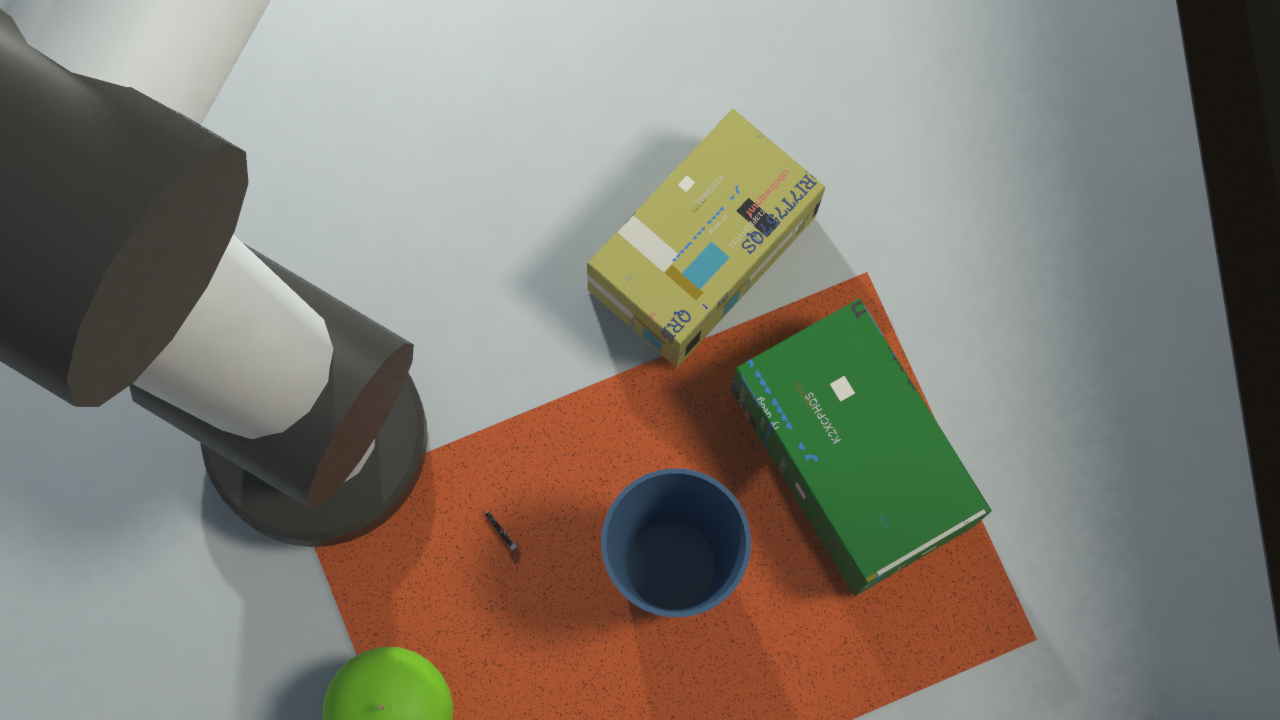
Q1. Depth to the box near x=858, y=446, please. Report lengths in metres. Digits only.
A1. 1.31

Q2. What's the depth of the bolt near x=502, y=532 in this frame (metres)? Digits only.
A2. 1.35

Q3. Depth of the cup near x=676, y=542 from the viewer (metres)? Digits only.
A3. 1.35

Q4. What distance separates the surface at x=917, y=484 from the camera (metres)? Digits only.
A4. 1.30

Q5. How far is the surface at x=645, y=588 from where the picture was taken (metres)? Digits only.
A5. 1.35

